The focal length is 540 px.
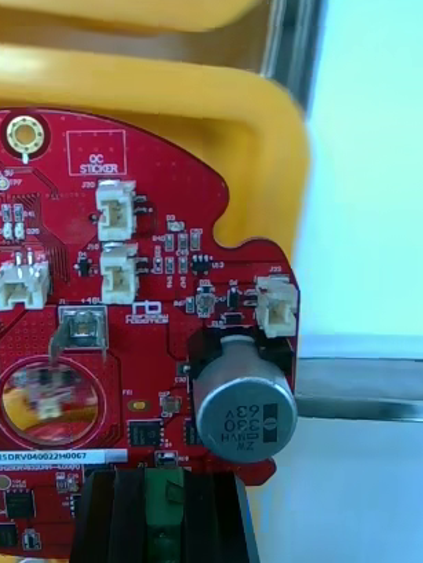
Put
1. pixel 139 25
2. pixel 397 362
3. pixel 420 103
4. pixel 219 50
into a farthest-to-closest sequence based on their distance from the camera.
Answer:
pixel 397 362 > pixel 420 103 > pixel 219 50 > pixel 139 25

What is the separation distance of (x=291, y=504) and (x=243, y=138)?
20.9 centimetres

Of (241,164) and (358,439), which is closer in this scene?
(241,164)

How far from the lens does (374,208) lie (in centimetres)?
24.7

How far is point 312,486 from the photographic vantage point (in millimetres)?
297

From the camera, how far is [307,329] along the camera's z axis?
0.263 m

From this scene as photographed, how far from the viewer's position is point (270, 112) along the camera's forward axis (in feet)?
0.524

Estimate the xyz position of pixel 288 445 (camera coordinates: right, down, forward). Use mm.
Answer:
(38, 82, 286)

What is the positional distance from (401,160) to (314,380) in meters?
0.105

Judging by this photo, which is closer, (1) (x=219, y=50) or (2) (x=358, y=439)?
(1) (x=219, y=50)

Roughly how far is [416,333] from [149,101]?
186 millimetres

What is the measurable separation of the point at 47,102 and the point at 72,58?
0.014 meters

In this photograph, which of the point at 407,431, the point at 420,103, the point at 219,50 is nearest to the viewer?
the point at 219,50

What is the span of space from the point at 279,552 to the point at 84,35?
10.89 inches

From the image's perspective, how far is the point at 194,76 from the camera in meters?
0.152

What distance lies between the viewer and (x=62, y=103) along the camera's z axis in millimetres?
149

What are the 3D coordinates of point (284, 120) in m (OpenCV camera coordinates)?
(0.022, -0.049, 0.161)

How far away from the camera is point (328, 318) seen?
0.862 feet

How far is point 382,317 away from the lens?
268 millimetres

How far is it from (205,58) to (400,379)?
0.172 m

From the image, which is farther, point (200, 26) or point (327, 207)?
point (327, 207)

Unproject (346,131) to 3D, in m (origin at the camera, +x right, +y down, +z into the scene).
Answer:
(0.058, -0.065, 0.233)

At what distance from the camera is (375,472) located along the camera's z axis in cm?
30.2
